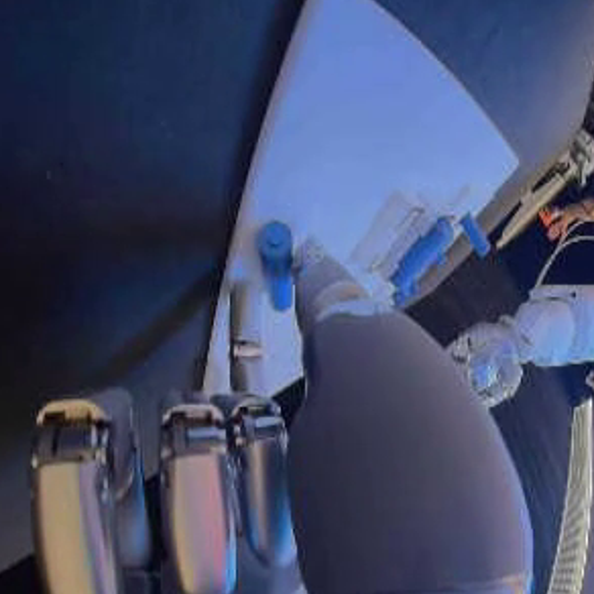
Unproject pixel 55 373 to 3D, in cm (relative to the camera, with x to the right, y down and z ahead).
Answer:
(-10.6, 2.1, 9.0)

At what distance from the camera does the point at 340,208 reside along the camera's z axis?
0.15m

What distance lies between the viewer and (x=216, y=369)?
0.631 feet

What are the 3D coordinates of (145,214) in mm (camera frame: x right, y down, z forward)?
(-49, -23, 80)

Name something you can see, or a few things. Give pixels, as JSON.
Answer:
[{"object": "dark table", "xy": [45, 184]}]

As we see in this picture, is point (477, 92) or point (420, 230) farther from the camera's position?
point (420, 230)

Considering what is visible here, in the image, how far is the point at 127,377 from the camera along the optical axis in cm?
12.9

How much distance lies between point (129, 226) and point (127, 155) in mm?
21

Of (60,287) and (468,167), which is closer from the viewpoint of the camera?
(60,287)

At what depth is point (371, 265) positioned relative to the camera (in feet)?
0.65

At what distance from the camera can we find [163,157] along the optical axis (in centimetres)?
7.2

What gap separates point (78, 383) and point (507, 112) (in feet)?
1.05

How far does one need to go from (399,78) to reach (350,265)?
0.409 feet

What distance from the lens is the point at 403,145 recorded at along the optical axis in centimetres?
13.4

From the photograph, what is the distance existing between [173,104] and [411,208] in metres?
0.15

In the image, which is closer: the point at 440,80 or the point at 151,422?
the point at 440,80

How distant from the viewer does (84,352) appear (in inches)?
3.78

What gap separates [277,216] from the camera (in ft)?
0.40
